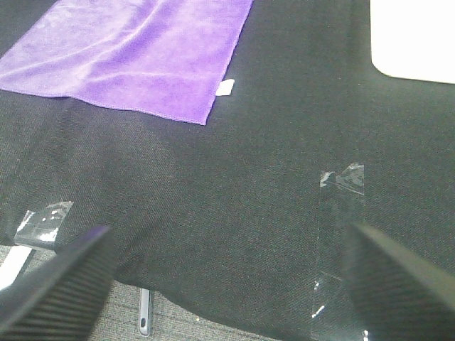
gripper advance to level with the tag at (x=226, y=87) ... 34 centimetres
